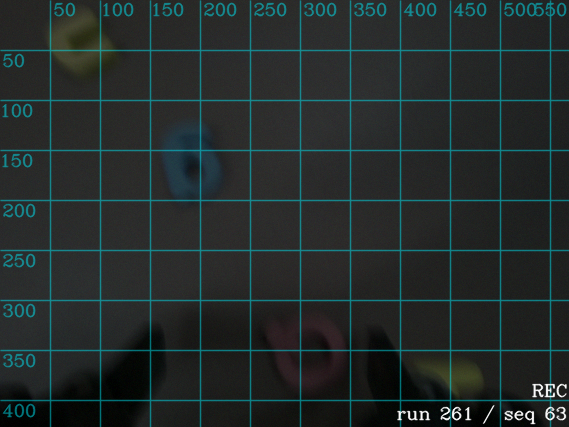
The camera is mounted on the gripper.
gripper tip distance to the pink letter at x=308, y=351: 2.1 centimetres
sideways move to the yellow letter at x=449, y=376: right 8.3 centimetres
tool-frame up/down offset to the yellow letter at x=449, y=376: down 0.8 centimetres
